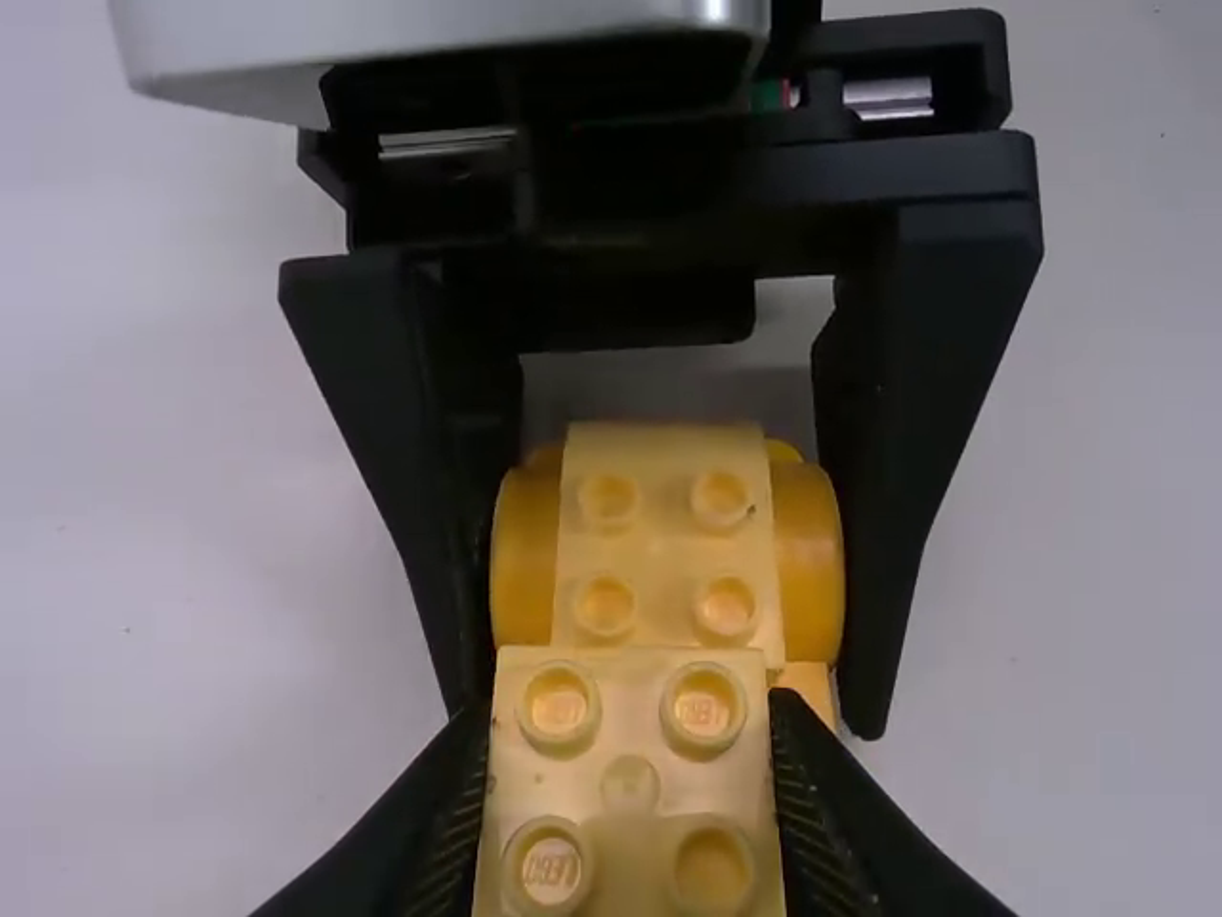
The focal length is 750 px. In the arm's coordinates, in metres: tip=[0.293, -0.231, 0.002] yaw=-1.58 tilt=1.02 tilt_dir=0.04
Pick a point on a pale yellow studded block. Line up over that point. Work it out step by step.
Pale yellow studded block: pixel (627, 780)
Where the gripper would land: (631, 736)
Offset right in the picture ≈ 0.001 m
Offset up in the picture ≈ -0.008 m
Picture right, in the arm's axes = (cos(yaw), sin(yaw)) = (cos(-1.58), sin(-1.58)) = (-0.009, -1.000)
Picture up, in the arm's axes = (-sin(yaw), cos(yaw)) = (1.000, -0.009)
Move = offset right × picture right + offset up × picture up = 0.001 × (-0.009, -1.000) + (-0.008) × (1.000, -0.009) = (-0.008, -0.001) m
Goal = tip + move = (0.293, -0.231) + (-0.008, -0.001) = (0.285, -0.232) m
Length of the move = √((-0.008)² + (-0.001)²) = 0.008 m
Lined up already (within 0.02 m)? 0.008 < 0.02, so yes
